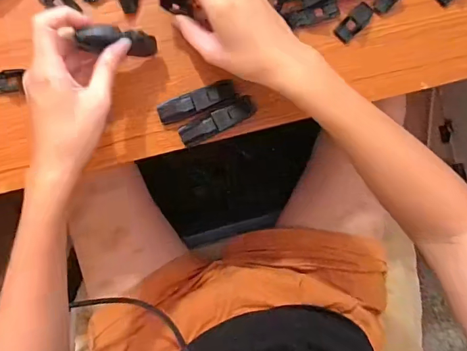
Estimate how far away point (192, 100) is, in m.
0.385
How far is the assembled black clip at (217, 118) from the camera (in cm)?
39.2
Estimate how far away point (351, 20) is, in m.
0.409
